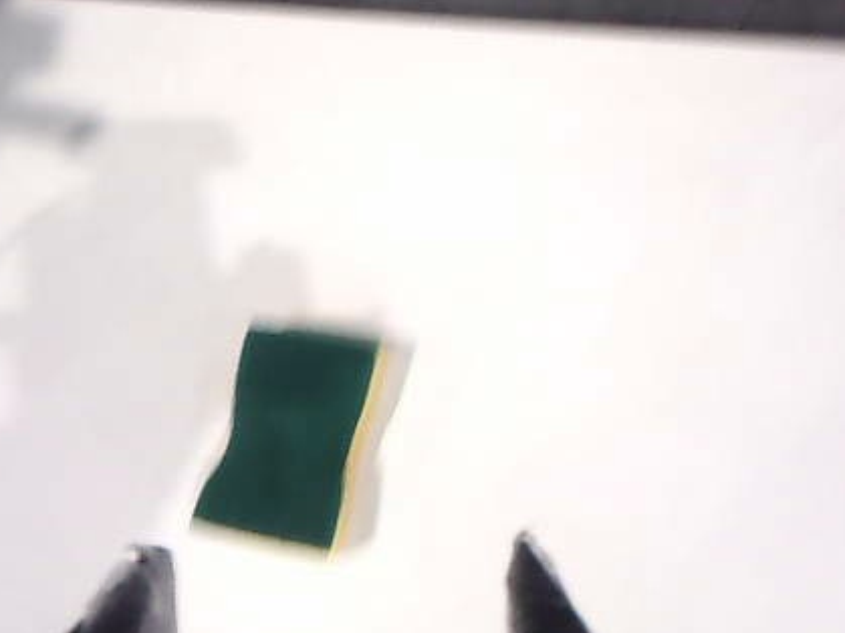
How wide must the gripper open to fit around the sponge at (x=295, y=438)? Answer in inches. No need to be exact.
3 inches.
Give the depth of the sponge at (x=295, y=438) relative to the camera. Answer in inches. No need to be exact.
17 inches.
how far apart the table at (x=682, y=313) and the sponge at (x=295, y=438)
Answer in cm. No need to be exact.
20 centimetres.
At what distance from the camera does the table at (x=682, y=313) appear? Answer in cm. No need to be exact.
46 centimetres.
